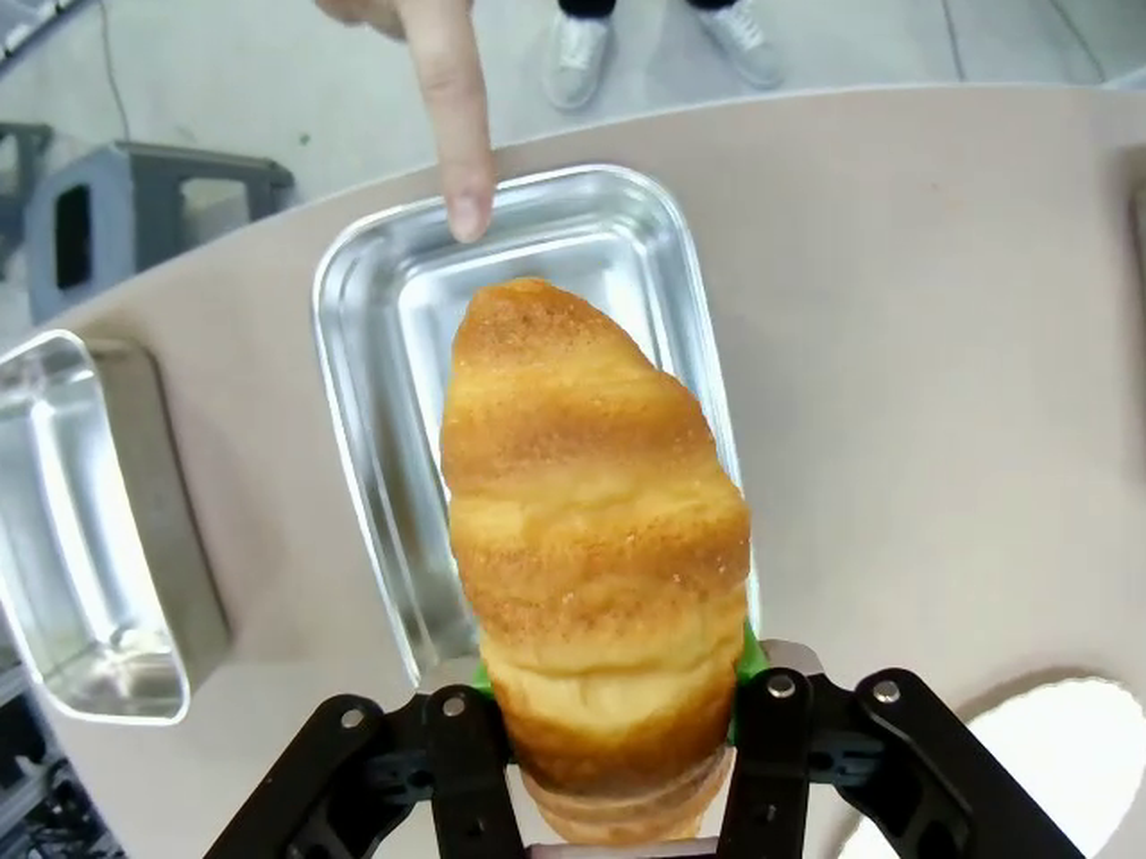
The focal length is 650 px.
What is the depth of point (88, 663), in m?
0.282
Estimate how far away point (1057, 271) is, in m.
0.235
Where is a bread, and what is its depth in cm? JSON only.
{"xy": [591, 539], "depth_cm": 10.4}
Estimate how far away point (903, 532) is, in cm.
26.1
